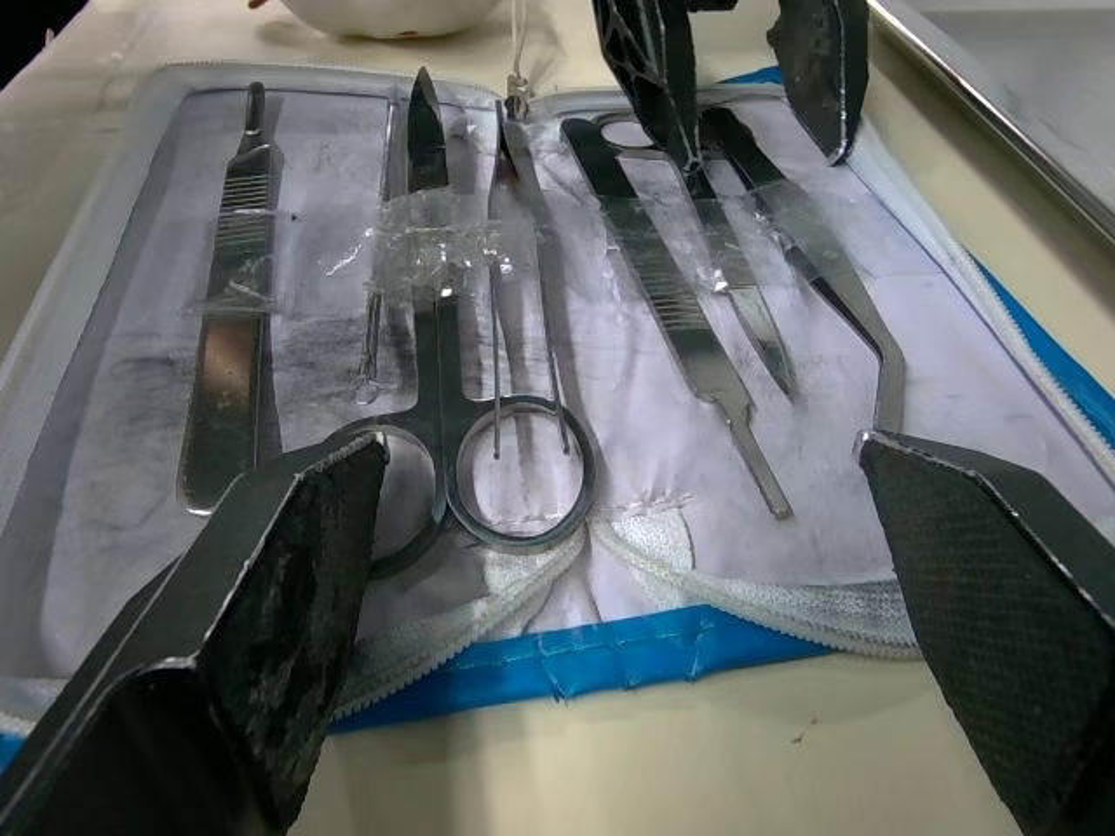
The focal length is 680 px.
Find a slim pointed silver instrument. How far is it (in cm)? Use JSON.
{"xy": [222, 422], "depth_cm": 10.6}
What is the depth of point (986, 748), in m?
0.075
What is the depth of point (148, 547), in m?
0.093
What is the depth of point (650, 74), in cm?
15.5
